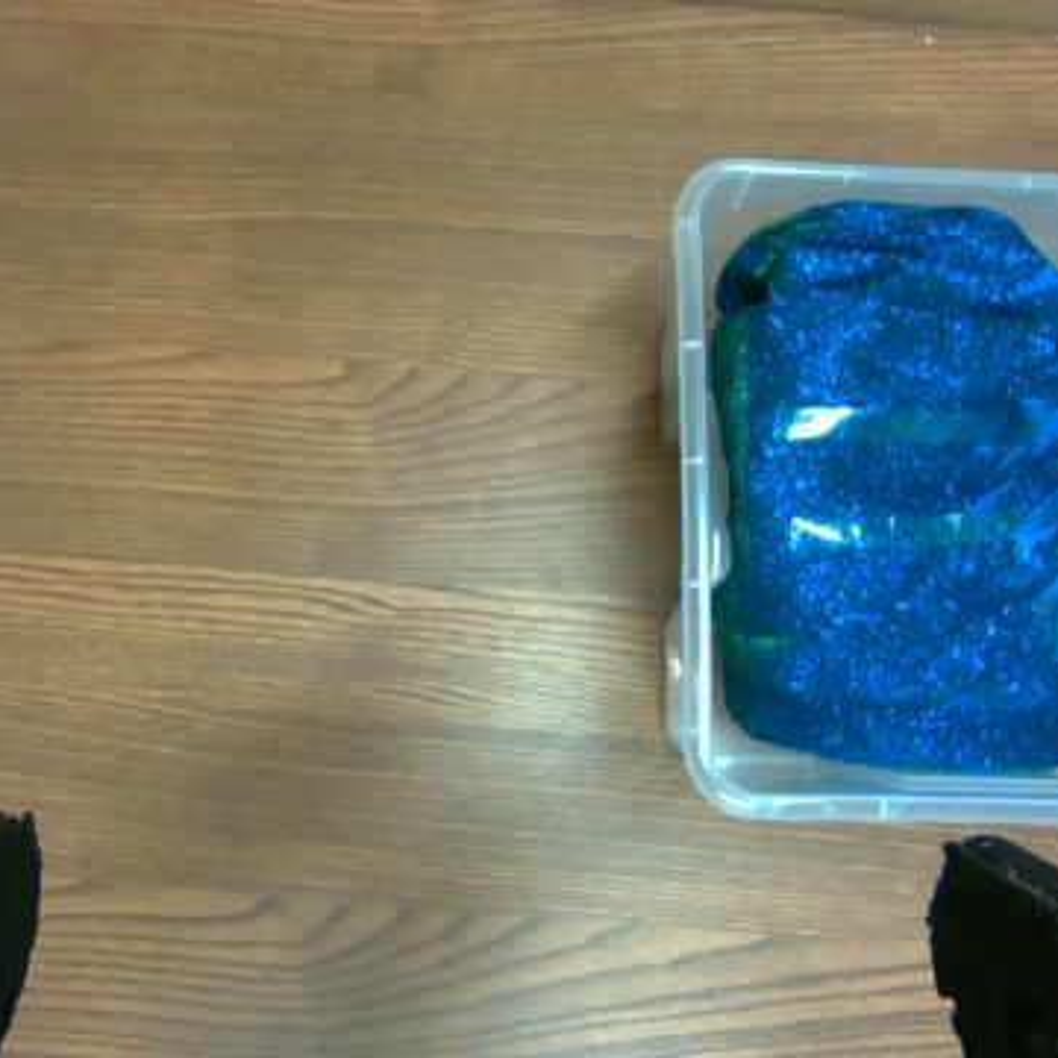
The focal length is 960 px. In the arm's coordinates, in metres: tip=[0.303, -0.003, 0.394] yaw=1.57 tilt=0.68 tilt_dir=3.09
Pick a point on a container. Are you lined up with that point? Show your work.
Container: at (697, 530)
Spot straight below the gripper: (460, 773)
Error right in the image ≈ 0.095 m
Error up in the image ≈ 0.102 m
Image right, in the arm's axes = (cos(yaw), sin(yaw)) = (cos(1.57), sin(1.57)) = (0.001, 1.000)
Image up, in the arm's axes = (-sin(yaw), cos(yaw)) = (-1.000, 0.001)
Move = error right × image right + error up × image up = 0.095 × (0.001, 1.000) + 0.102 × (-1.000, 0.001) = (-0.102, 0.095) m
Goal = tip + move = (0.303, -0.003) + (-0.102, 0.095) = (0.201, 0.092) m
Length of the move = √((-0.102)² + 0.095²) = 0.139 m
Lined up (within 0.02 m)? 0.139 ≥ 0.02, so no
